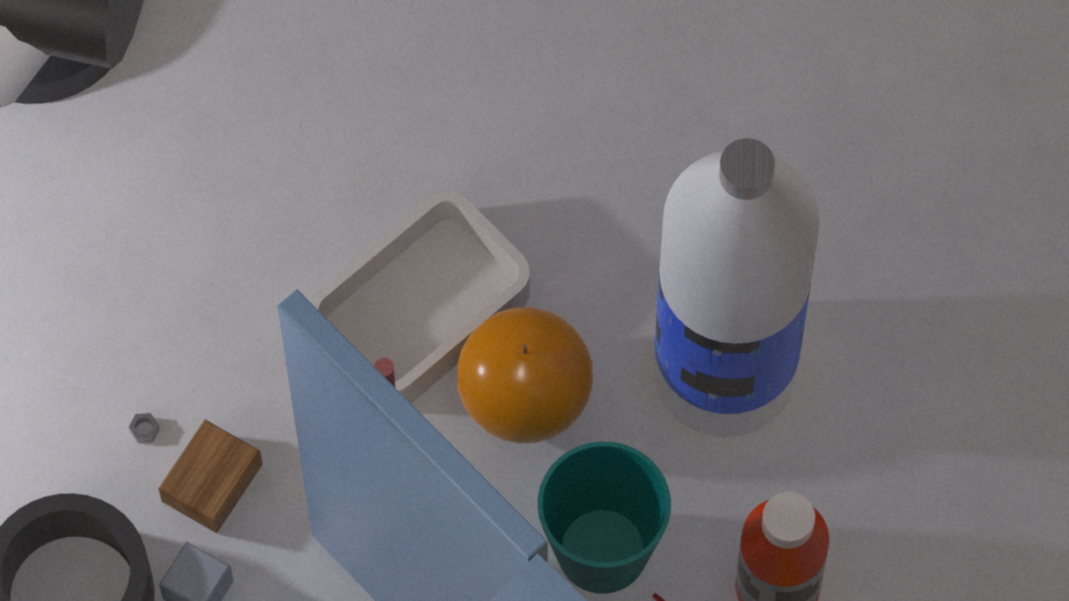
line length the block near (195, 576) to pixel (424, 68): 0.37 m
camera-to-bottle near (782, 551) distance: 2.48 m
the nut near (140, 419) depth estimate: 2.62 m
